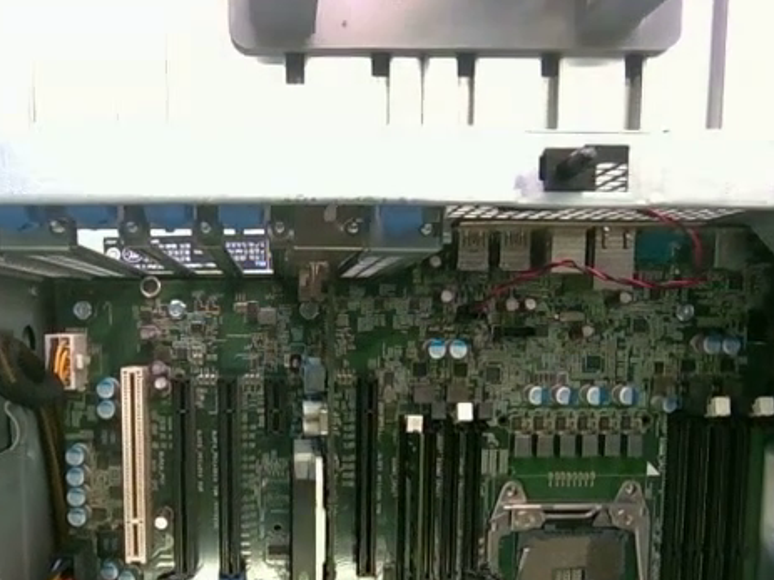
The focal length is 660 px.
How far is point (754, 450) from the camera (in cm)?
30.2
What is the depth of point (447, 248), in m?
0.285
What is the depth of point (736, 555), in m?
0.304
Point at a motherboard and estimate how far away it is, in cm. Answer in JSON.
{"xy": [321, 455], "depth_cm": 23.7}
